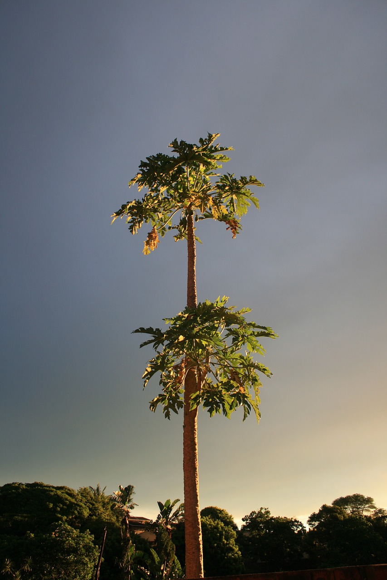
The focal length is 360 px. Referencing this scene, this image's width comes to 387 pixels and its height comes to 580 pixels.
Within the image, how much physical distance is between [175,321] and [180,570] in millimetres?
22999

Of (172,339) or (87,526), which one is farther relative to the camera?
(87,526)

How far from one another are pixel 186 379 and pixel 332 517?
1525 inches

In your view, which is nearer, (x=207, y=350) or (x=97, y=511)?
(x=207, y=350)

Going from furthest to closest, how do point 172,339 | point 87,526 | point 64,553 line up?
1. point 87,526
2. point 64,553
3. point 172,339

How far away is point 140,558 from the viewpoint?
2386 cm

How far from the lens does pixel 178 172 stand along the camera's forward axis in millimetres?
11367

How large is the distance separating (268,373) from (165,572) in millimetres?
20897

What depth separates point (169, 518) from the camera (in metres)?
26.8

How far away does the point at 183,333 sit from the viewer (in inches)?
341

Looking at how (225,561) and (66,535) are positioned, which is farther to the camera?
(225,561)

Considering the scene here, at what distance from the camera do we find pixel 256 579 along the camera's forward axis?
3.85 meters

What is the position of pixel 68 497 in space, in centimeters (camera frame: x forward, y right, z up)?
(3009, -1036, -1727)

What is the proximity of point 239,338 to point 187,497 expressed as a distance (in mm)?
4113

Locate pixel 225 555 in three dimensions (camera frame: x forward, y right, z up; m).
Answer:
(30.94, 2.75, -22.71)

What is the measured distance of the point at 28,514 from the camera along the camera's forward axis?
2761 centimetres

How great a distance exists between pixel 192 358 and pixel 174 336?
3.79 ft

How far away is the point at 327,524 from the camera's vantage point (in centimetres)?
3809

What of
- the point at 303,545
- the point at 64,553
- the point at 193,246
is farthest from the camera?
the point at 303,545

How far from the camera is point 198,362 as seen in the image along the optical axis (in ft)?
31.7

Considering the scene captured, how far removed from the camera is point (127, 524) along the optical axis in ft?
85.8

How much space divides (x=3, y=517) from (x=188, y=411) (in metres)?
25.9

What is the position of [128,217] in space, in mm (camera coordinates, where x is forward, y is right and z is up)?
(12820, -2295, 2576)
